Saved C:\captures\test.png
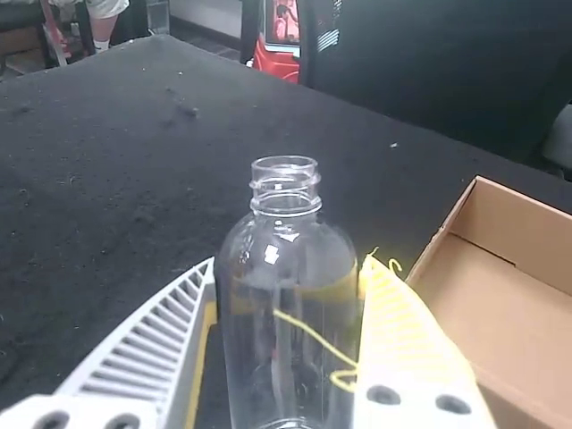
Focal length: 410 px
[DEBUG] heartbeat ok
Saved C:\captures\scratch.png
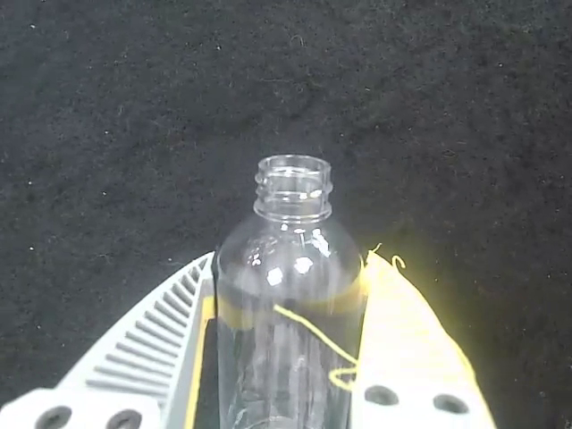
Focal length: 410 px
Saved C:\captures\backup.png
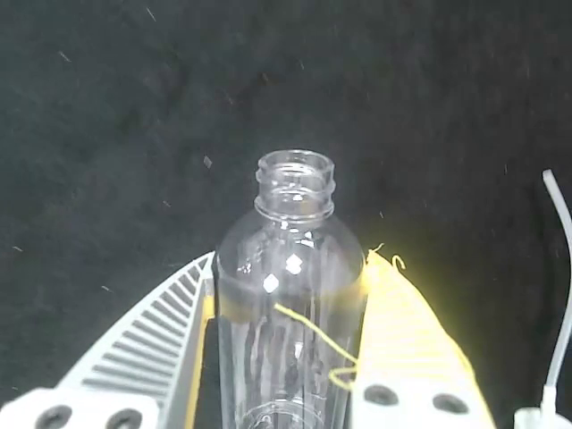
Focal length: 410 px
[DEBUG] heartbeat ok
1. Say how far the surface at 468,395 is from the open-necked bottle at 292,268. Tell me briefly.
Straight line: 49 millimetres.
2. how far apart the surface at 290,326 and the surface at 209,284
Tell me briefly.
Approximately 26 millimetres.
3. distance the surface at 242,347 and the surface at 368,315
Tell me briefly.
Somewhere around 37 millimetres.
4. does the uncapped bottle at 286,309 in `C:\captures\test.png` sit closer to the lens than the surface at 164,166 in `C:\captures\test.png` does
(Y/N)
Y
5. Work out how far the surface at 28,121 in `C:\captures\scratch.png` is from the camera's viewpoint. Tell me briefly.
190 millimetres, roughly.
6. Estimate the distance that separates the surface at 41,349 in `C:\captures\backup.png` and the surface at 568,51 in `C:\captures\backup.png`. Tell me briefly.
Straight line: 258 millimetres.
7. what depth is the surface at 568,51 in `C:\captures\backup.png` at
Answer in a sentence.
The surface at 568,51 in `C:\captures\backup.png` sits about 164 millimetres away.
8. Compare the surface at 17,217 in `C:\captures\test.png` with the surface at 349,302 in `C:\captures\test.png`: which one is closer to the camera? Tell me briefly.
Should be the surface at 349,302 in `C:\captures\test.png`.
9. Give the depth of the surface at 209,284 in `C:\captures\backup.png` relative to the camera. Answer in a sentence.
I'd say 116 millimetres.
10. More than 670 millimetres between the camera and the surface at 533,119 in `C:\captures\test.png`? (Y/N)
N
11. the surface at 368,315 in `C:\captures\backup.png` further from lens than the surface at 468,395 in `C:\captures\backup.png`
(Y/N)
Y
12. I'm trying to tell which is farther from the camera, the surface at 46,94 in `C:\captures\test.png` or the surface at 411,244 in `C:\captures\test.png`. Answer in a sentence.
The surface at 46,94 in `C:\captures\test.png` is further.
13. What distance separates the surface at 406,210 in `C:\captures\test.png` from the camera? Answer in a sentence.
Its depth is about 328 millimetres.
